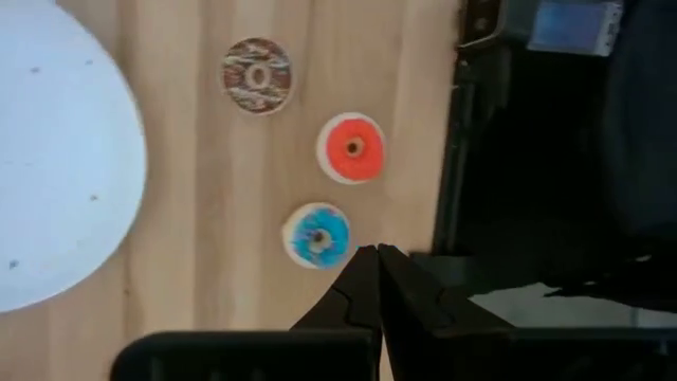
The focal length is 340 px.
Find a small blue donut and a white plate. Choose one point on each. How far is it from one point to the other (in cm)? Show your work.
Small blue donut: at (325, 221), depth ≈ 24.3 cm
White plate: at (71, 130), depth ≈ 21.3 cm
Offset across the image ≈ 16.9 cm
Depth offset = 24.3 - 21.3 = 3.0 cm
Distance = sqrt(offset across the image^2 + depth offset^2) = sqrt(16.9^2 + 3.0^2) = 17.2 cm
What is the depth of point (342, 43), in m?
0.244
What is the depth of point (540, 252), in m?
0.311
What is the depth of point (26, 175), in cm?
21.1
